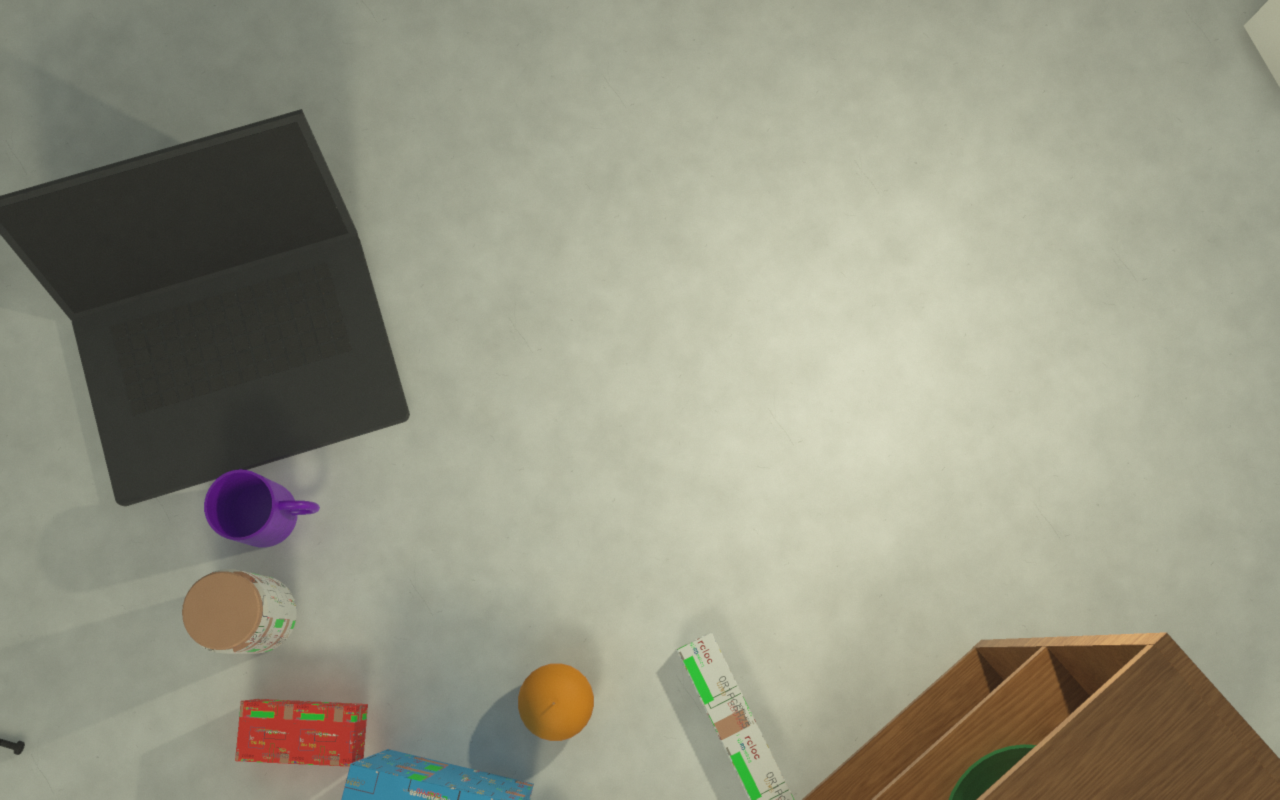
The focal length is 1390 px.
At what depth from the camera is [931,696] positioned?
156.4 centimetres

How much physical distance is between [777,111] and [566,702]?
2.465ft

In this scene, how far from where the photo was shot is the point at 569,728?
1.504 meters

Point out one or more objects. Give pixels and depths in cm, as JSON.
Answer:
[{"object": "jar", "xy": [238, 612], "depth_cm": 143.7}, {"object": "laptop", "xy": [212, 304], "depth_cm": 164.0}]

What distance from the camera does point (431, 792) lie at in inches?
53.08

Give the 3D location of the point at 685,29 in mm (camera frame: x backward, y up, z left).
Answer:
(-1720, 459, -56)

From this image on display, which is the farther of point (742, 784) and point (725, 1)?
point (725, 1)

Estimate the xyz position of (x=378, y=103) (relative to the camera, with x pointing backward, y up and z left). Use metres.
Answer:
(-1.700, 0.363, 0.320)

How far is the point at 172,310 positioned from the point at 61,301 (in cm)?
12.2

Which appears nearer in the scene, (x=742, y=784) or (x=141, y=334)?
(x=742, y=784)

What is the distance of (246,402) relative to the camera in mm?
1620

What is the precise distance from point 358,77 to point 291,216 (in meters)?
0.222

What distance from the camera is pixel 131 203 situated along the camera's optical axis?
1509 millimetres

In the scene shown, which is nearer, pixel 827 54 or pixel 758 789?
pixel 758 789

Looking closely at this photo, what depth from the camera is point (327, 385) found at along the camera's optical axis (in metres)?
1.625

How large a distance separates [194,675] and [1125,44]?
134.6 centimetres

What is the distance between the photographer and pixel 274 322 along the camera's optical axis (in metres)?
1.637

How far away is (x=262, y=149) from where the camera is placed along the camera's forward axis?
4.916 ft
